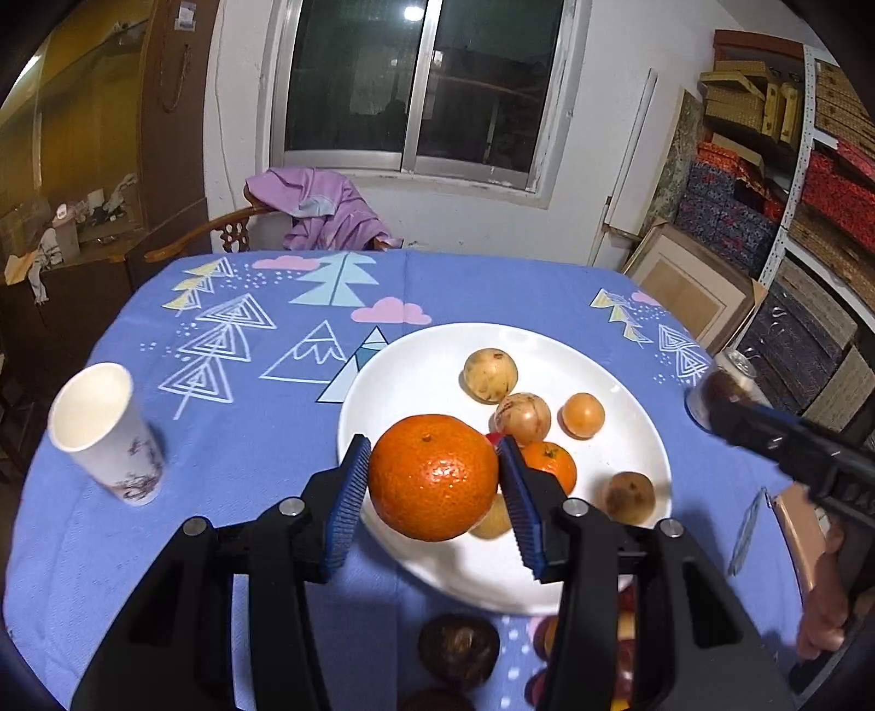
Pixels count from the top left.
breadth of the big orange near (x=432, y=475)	4cm
